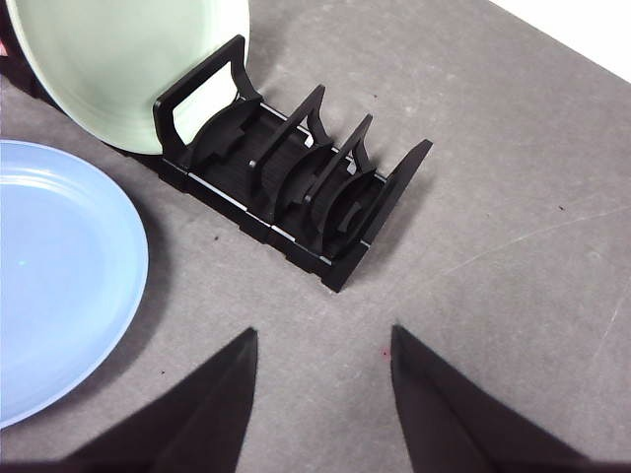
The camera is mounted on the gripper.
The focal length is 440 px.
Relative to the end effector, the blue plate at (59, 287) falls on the left.
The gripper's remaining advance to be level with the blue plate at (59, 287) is 6 inches.
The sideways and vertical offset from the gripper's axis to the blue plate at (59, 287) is 7 inches left and 3 inches down.
